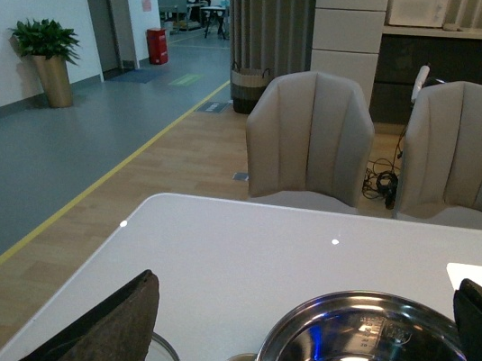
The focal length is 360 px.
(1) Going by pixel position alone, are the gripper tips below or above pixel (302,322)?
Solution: The gripper tips appear above pixel (302,322) in the photo.
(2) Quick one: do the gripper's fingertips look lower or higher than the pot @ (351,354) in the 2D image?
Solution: In the 2D image, the gripper's fingertips appear higher than the pot @ (351,354).
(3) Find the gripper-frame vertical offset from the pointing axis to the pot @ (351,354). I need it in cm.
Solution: Go 27.1 cm down.
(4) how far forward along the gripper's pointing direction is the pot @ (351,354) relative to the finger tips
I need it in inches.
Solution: 7.5 in forward.
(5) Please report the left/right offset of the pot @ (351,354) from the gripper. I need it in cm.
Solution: It's 8.1 cm right.
